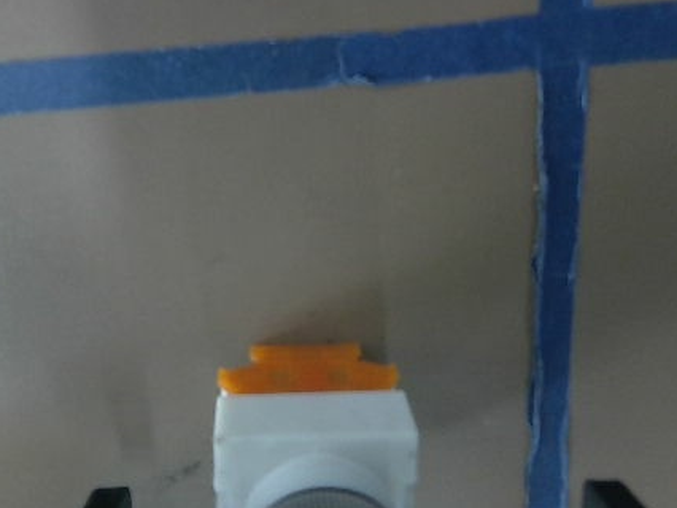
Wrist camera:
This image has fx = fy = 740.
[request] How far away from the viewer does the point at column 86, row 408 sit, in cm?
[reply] 16.3 cm
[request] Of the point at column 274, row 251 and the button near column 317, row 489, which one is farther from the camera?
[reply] the point at column 274, row 251
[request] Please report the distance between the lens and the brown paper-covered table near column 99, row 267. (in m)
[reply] 0.150 m
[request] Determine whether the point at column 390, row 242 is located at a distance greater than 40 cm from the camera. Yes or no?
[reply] no
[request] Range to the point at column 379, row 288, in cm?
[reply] 15.8 cm
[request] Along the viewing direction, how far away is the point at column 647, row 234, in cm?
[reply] 15.9 cm
